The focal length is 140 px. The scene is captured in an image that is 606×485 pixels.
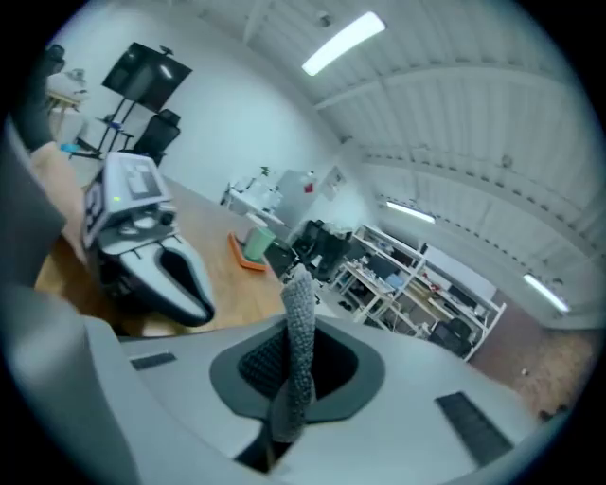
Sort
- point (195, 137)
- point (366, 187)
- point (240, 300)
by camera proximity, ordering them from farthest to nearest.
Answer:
1. point (366, 187)
2. point (195, 137)
3. point (240, 300)

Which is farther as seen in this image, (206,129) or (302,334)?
(206,129)

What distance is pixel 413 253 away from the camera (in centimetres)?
276.5

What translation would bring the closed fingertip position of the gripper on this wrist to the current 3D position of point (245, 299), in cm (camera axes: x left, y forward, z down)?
(11.6, 17.9, 7.6)

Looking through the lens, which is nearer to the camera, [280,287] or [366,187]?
[280,287]

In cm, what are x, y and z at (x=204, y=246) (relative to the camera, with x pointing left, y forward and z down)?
(26.3, 34.2, 1.7)

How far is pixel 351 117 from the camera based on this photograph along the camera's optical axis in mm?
2030

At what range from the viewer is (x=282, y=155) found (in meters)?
2.25

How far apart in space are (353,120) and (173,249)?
3.12 meters

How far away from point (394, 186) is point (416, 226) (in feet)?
4.31

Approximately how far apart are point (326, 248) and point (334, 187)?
1652 mm

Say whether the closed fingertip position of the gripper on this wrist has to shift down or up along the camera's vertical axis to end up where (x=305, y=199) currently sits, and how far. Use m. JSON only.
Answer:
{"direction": "up", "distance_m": 0.748}

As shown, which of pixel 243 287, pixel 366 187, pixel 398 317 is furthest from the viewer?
pixel 366 187

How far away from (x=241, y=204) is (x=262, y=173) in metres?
0.65

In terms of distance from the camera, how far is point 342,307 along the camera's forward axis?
2525 millimetres

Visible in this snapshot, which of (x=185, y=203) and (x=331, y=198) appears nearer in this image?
(x=185, y=203)

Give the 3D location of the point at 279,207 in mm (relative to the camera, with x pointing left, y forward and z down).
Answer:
(370, 2280, -532)

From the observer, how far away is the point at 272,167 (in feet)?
7.43

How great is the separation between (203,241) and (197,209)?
8.98 inches

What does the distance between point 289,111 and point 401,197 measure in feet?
10.32

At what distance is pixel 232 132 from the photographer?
1.77 m

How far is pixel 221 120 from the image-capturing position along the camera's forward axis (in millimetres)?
1618

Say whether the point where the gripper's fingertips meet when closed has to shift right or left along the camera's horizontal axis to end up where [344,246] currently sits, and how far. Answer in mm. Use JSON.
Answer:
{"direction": "right", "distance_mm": 524}

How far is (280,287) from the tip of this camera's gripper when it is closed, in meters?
0.34

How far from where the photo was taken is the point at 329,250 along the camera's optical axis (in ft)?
6.08

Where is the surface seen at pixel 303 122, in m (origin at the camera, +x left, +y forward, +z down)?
(-0.017, 2.121, -2.099)

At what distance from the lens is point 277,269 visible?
2125 mm
